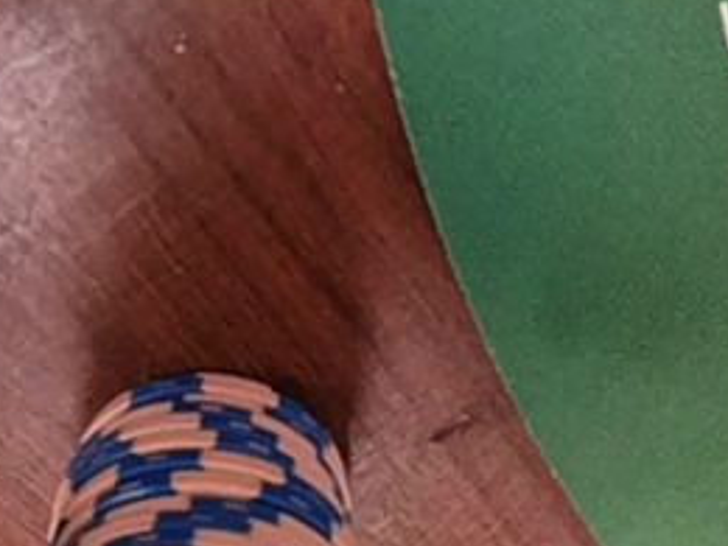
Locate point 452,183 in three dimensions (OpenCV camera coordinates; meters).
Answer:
(0.011, -0.011, 0.118)

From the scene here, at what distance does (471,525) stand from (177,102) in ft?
0.26

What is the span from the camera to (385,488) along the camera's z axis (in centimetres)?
14.0

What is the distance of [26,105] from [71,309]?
2.9 cm

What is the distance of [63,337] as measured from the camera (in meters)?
0.13

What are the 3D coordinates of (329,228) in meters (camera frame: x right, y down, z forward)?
(-0.005, -0.006, 0.122)

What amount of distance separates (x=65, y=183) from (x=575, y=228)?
0.217ft

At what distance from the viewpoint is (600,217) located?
0.12m

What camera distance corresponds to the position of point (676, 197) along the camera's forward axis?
12.1 cm

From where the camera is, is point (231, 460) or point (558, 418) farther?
point (558, 418)

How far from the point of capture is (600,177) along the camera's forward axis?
11.9 cm

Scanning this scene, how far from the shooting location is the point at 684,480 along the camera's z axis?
0.14 metres

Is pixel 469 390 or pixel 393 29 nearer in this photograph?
pixel 393 29

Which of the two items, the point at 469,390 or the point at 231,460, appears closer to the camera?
the point at 231,460

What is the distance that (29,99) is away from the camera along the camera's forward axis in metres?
0.11

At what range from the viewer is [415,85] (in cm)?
11.3

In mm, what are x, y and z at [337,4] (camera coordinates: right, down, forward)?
(-3, -32, 110)

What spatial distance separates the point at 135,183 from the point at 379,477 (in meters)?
0.06

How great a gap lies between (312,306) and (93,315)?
0.097ft

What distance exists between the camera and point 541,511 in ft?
0.47

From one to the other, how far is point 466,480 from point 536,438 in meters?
0.01
